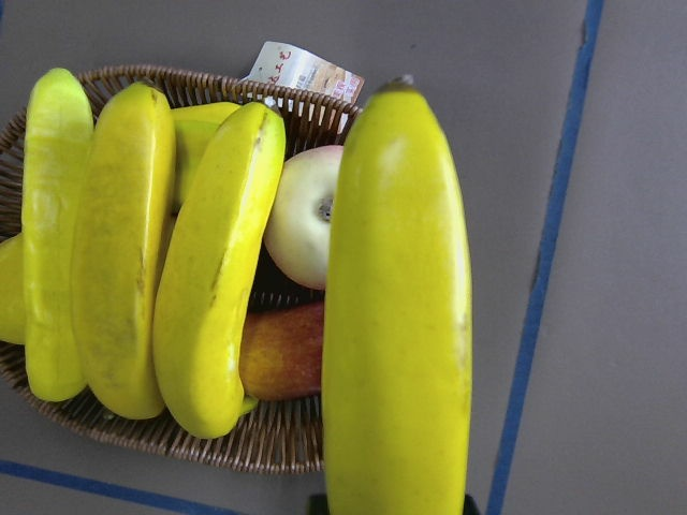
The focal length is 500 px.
Prompt: How far apart are point [88, 18] and the basket at [280, 445] in real space, point to point? Use inches.
Response: roughly 12.5 inches

Prompt: For point [356, 98] and point [173, 179], how much farther from the camera is the first? Use inches.
Response: roughly 2.7 inches

Prompt: Answer this for the image: point [247, 155] closer to the camera than the basket at [280, 445]?
Response: yes

Prompt: Say the depth of point [510, 147]. Use inches.
Response: roughly 12.9 inches

Prompt: Please give distance of point [656, 247] from point [356, 98]. Use inches.
Response: roughly 8.6 inches

Prompt: Is distance camera to point [166, 172] smaller than 6 inches?
Response: no

Prompt: What distance separates point [88, 18] from the camera? Use inches.
Response: roughly 13.6 inches

Prompt: distance camera point [656, 247]
Use inches.
Response: roughly 12.7 inches

